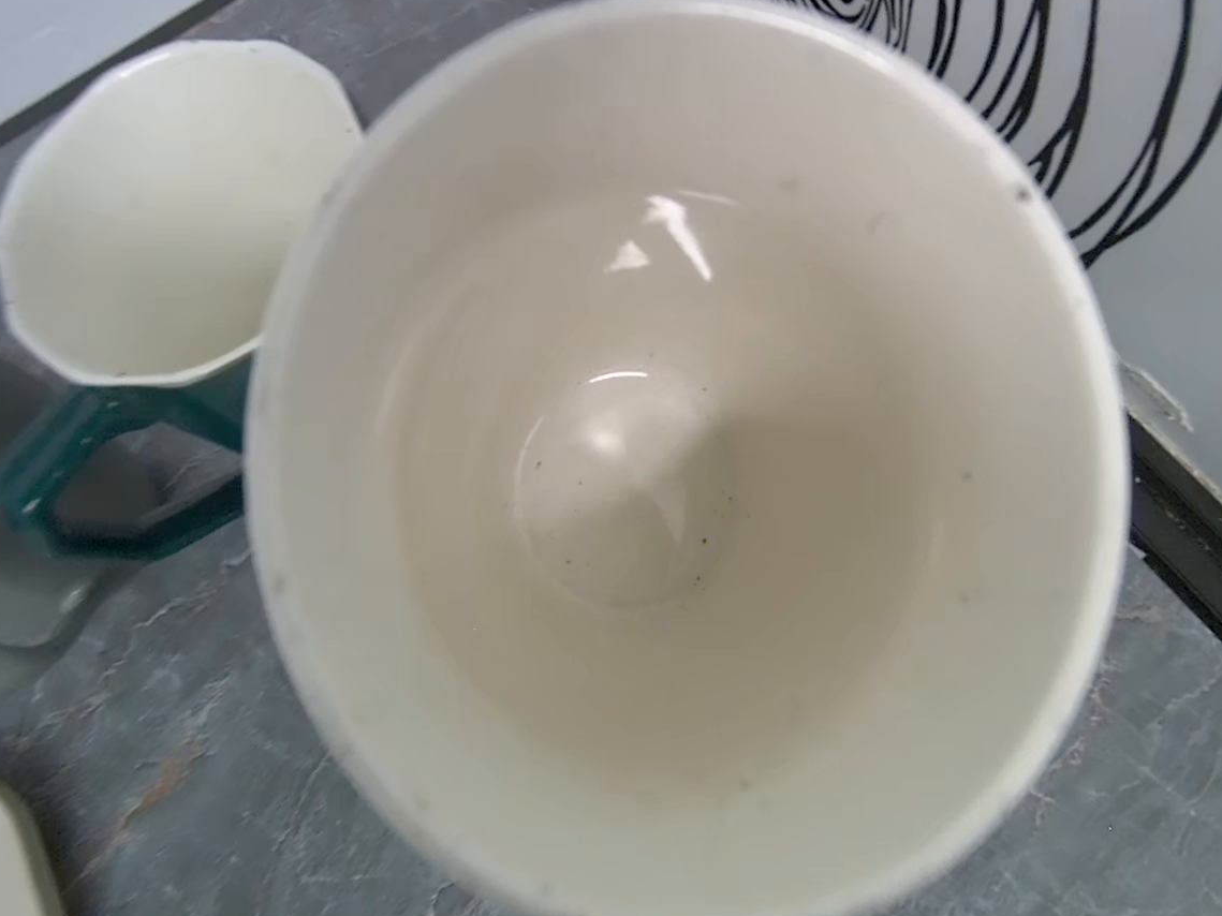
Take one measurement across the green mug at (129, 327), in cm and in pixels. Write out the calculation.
Actual size ≈ 11.7 cm
Endpoints: (57, 555), (222, 41)
Size in pixels = sqrt((222 - 57)^2 + (555 - 41)^2) = 540 px
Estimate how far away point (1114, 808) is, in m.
0.20
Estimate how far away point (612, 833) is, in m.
0.07
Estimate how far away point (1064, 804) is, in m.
0.21
